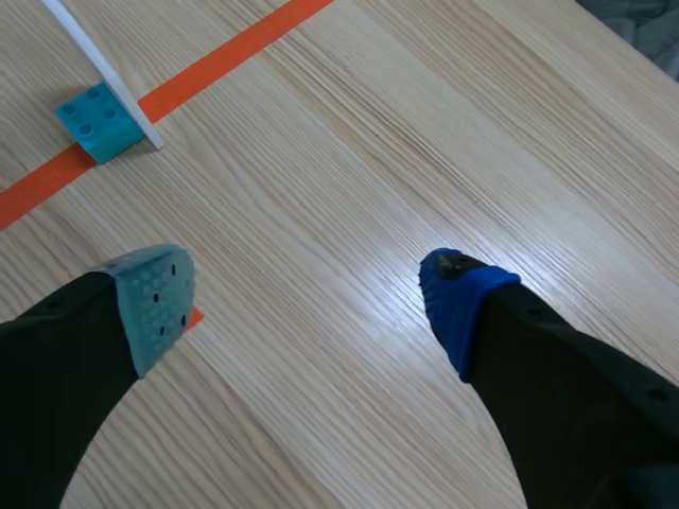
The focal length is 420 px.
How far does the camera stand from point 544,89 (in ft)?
1.03

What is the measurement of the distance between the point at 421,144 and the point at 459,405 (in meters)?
0.17

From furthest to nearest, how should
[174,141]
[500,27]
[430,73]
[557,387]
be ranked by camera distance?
[500,27]
[430,73]
[174,141]
[557,387]

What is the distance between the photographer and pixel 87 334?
86 millimetres

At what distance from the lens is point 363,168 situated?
275mm

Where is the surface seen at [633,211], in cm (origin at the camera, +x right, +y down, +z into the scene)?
(20.7, -2.9, 29.4)

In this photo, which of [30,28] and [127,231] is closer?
[127,231]

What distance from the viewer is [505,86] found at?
311 mm

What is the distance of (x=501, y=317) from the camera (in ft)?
0.31

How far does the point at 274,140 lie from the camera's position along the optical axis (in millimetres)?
272

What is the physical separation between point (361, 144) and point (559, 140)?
0.15 meters

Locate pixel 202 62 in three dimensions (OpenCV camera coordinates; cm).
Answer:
(-9.9, -13.1, 28.2)

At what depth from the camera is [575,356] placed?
0.07 metres

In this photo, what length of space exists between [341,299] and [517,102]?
201mm

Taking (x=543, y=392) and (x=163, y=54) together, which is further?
(x=163, y=54)

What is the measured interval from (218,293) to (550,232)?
0.719 feet

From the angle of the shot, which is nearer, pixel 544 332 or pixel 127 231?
pixel 544 332

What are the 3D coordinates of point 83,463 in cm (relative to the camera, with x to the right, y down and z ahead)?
(-13.3, 10.7, 20.7)

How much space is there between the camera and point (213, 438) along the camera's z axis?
0.22m

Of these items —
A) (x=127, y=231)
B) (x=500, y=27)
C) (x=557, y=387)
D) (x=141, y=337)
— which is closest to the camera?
(x=557, y=387)

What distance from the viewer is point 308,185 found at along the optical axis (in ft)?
0.87

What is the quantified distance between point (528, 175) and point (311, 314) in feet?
0.59

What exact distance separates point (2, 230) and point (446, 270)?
0.833 ft
